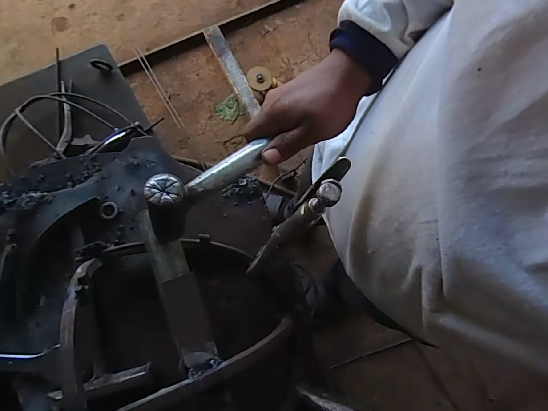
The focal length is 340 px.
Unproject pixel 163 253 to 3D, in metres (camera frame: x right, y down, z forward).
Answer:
(-0.103, 0.045, 0.318)

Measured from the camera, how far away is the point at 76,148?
2.192 feet

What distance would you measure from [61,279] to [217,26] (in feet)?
3.868

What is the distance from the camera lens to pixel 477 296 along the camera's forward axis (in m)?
0.216

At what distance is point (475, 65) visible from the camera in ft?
0.574

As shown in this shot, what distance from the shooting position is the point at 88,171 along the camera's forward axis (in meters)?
0.385

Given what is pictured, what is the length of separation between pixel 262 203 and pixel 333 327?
1.000 m

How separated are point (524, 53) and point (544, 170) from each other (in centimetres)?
5.8

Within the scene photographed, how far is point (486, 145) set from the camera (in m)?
0.187

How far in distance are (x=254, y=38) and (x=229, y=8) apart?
0.168m

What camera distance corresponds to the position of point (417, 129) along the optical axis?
230 millimetres

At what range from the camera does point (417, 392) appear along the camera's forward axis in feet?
4.147

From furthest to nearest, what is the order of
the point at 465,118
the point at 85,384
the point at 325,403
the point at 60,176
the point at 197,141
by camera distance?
the point at 197,141 → the point at 60,176 → the point at 85,384 → the point at 325,403 → the point at 465,118

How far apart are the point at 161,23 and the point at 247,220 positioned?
1241 millimetres

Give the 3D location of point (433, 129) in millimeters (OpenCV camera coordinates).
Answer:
(103, -49, 220)

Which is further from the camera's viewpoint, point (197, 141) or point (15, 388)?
point (197, 141)

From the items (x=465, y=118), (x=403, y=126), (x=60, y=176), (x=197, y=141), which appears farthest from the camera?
(x=197, y=141)

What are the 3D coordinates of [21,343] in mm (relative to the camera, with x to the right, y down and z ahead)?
(-247, 135, 335)

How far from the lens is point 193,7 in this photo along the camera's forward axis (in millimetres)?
1322

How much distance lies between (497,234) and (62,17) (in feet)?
5.286

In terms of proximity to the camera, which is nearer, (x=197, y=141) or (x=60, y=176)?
(x=60, y=176)

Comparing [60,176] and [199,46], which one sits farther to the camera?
[199,46]

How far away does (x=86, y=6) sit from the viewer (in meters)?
1.313
